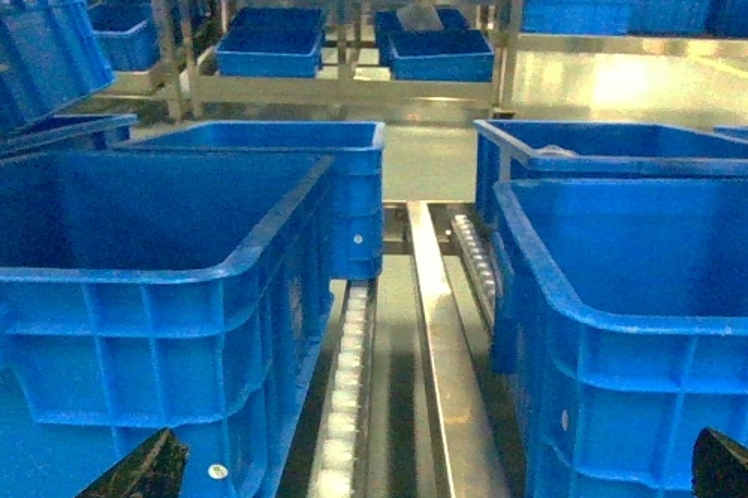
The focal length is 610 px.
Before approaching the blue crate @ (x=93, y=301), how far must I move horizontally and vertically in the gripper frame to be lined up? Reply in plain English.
Move 136 millimetres left and 56 millimetres down.

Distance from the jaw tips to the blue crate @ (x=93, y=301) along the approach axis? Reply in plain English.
Roughly 155 millimetres ahead of the tips.

